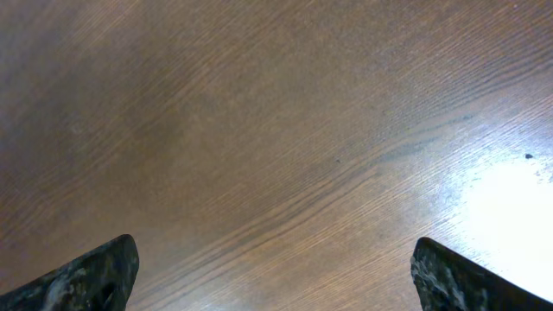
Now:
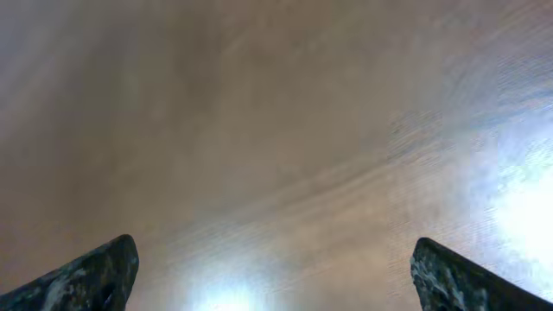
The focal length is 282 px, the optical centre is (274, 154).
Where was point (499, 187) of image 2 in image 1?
[431, 205]
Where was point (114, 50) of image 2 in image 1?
[58, 101]
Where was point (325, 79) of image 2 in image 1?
[268, 119]
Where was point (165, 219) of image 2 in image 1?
hidden
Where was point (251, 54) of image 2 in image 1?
[198, 100]
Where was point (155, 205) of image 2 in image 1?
hidden
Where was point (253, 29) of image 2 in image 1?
[198, 77]
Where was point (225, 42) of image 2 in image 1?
[171, 90]
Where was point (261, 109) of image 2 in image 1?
[211, 150]
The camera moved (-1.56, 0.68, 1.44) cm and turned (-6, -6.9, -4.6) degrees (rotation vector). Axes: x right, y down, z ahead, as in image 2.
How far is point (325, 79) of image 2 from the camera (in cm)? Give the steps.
In image 1: (268, 119)
Lens distortion: small
With the camera's turn undone = (268, 119) rotated by (6, 6.9, 4.6) degrees = (306, 89)
Disparity in x = 306 − 325 = -19 px
Pixels from centre = 306 − 274 = 32 px
Depth = (focal length × move right − pixels from centre × move ahead) / disparity = (282 × (-1.56) − 32 × 1.44) / (-19) = (-439.92 − 46.08) / (-19) = -486 / (-19) = 25.6 cm
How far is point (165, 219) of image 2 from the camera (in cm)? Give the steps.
In image 1: hidden, so can't triangulate
Depth by eye ≈ 35.2 cm
